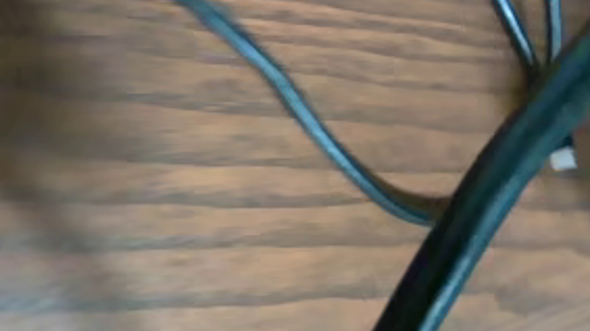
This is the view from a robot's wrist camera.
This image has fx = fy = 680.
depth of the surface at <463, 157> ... 21.0 centimetres
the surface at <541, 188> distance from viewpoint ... 23.4 centimetres
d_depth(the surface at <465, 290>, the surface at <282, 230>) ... 4.2 centimetres
